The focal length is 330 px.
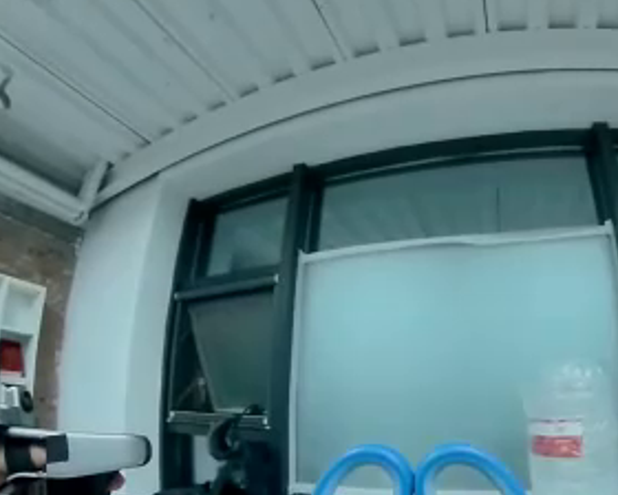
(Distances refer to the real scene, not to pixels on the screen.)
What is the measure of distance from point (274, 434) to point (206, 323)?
3.055ft

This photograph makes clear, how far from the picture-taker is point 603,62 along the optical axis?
3.771 feet

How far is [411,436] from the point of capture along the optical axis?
4.143 ft

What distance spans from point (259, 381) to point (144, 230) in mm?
1253

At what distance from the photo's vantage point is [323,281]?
1820 millimetres

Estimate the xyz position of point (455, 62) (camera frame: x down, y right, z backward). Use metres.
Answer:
(-0.917, 0.619, -1.492)

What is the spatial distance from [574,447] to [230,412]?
189.4 cm

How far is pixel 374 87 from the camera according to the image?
1674 mm

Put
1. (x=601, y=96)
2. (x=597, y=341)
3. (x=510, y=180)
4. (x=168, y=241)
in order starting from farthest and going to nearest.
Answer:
1. (x=168, y=241)
2. (x=510, y=180)
3. (x=601, y=96)
4. (x=597, y=341)

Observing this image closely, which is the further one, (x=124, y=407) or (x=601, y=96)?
(x=124, y=407)

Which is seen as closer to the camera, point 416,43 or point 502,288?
point 502,288

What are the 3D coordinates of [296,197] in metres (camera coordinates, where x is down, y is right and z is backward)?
(-0.281, -0.071, -2.021)

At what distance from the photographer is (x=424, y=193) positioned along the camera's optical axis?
182.6 centimetres

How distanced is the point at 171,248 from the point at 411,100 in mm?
1758

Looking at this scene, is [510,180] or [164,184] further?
[164,184]

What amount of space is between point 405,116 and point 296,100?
584 millimetres

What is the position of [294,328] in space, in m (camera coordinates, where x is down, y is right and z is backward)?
(0.412, -0.085, -1.768)

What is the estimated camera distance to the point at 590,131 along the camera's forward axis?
1366 millimetres

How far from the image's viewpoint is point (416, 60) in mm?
1593

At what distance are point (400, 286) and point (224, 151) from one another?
1.337 metres

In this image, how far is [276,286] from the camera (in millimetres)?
1851

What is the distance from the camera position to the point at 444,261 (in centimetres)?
152.3

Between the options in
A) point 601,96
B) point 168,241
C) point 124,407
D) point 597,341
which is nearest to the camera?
point 597,341
